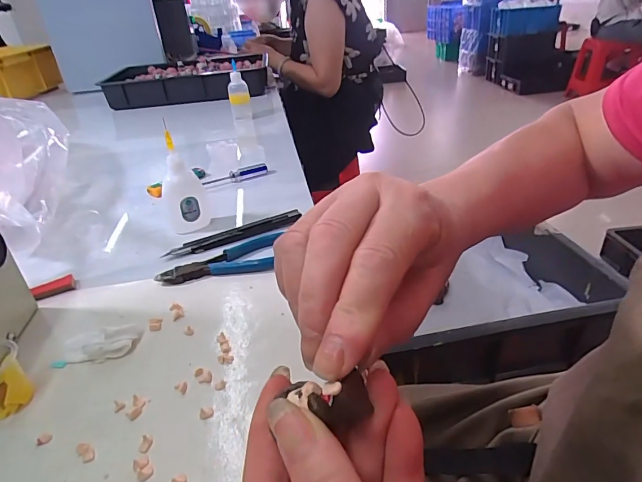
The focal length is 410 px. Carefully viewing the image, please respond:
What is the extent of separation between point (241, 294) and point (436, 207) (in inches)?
7.90

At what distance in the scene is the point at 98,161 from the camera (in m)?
0.65

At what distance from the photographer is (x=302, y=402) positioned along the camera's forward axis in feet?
0.50

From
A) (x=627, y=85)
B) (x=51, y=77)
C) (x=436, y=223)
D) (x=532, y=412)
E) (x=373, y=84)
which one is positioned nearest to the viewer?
(x=436, y=223)

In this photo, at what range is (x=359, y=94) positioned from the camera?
1.39 m

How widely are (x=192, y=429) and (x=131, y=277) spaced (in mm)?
185

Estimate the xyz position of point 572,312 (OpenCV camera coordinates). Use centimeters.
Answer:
(33.7, 9.5, 55.3)

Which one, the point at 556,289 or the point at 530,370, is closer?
the point at 530,370

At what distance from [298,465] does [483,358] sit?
1.631ft

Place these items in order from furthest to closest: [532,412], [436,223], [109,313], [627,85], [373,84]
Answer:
[373,84] > [532,412] > [109,313] > [627,85] > [436,223]

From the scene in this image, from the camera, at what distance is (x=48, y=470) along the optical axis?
0.718ft

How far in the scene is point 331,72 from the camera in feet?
4.09

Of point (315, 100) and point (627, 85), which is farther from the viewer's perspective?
point (315, 100)

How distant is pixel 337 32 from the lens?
1.16 meters

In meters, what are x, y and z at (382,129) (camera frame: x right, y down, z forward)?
(0.228, -0.417, 1.519)

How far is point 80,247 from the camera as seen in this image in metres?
0.42

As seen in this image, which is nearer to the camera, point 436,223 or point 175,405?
point 436,223

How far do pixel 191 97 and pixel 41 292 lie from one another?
0.72m

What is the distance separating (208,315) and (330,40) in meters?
1.08

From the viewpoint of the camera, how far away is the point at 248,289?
1.117 feet

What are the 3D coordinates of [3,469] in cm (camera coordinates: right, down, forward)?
(-16.9, 12.2, 22.0)

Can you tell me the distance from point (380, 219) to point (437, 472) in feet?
0.89

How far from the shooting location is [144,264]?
1.270 feet
